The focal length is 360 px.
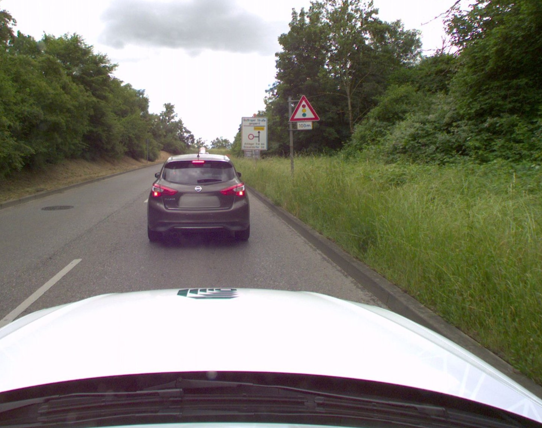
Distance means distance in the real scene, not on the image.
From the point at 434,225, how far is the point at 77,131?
15.9 m

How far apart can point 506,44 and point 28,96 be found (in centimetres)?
1716

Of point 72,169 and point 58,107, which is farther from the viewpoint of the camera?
point 72,169

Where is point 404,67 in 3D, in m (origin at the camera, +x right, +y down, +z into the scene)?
(11.42, -12.75, 32.94)

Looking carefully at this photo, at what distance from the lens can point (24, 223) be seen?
7.22 meters

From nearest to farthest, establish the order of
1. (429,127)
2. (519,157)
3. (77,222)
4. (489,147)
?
(77,222)
(519,157)
(489,147)
(429,127)

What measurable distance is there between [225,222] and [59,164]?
1713 cm

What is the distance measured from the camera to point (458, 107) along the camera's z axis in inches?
572

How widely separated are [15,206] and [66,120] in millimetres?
6650

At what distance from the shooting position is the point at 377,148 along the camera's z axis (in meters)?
17.9

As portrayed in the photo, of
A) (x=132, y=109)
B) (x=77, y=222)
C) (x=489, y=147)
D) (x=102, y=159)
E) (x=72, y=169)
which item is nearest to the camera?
(x=77, y=222)

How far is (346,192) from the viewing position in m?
6.30

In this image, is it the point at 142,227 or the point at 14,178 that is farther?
the point at 14,178

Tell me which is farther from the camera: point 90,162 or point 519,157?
point 90,162

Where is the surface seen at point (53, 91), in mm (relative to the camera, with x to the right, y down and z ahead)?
(-9007, -4892, 13178)

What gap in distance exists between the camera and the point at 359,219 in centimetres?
549

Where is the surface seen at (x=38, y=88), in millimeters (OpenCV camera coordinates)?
(-9242, -4826, 12502)

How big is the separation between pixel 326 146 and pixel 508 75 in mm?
16649

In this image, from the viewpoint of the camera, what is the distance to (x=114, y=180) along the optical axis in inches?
718

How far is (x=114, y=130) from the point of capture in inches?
1031

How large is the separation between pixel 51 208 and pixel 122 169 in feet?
63.5

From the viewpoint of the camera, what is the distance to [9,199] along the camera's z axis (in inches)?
365

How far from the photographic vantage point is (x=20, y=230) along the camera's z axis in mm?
6596
